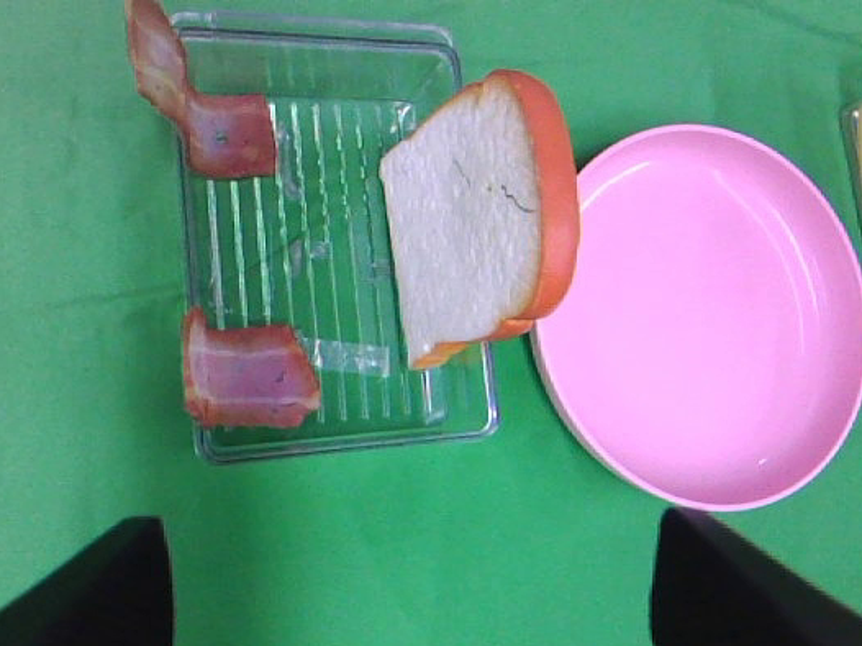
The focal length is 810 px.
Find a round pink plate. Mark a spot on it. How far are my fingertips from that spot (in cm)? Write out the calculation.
Where the fingertips would meet: at (409, 570), depth ≈ 12.1 cm
Round pink plate: at (702, 351), depth ≈ 45.6 cm
Forward = object depth - fingertip depth = 45.6 - 12.1 = 33.5 cm
Right of the fingertips ≈ 16.4 cm
Down from the fingertips ≈ -3.5 cm
Straight-line distance = sqrt(forward^2 + right^2 + down^2) = sqrt(33.5^2 + 16.4^2 + (-3.5)^2) = 37.5 cm
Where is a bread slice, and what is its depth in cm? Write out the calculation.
Pixel: (480, 187)
Edge pixels: (466, 87), (501, 337)
Apparent size = sqrt((501 - 466)^2 + (337 - 87)^2) = 252 px
Real size ≈ 10.2 cm
Depth = focal length * real size / apparent size = 810 * 10.2 / 252 = 32.8 cm
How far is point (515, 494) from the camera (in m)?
0.417
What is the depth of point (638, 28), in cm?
48.0
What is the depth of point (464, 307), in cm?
34.3
